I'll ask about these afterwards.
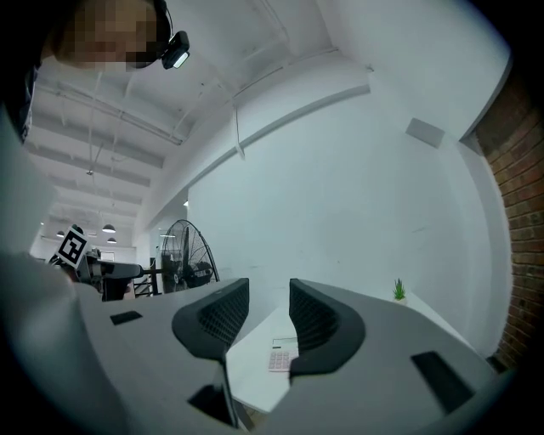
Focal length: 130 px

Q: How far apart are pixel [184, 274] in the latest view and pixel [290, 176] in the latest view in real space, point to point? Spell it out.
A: ninety-nine centimetres
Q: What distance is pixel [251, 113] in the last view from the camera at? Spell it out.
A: one hundred nineteen centimetres
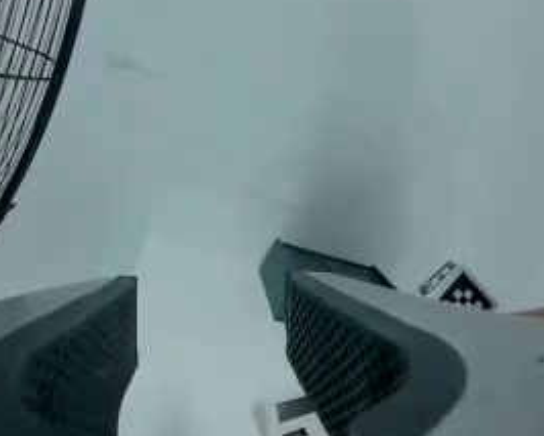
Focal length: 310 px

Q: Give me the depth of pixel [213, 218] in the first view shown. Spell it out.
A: one hundred twenty-four centimetres
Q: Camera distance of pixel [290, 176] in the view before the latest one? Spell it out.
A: eighty-eight centimetres
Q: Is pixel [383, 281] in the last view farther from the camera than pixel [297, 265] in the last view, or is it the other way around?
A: pixel [383, 281] in the last view
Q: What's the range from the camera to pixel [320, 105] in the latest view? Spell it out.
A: fifty-five centimetres
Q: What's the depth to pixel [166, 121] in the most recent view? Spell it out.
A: fifty centimetres
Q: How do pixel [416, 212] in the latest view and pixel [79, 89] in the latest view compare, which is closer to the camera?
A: pixel [79, 89] in the latest view
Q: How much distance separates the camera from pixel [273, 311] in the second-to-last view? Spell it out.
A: seventy-five centimetres
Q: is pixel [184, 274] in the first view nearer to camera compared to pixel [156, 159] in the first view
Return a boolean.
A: true
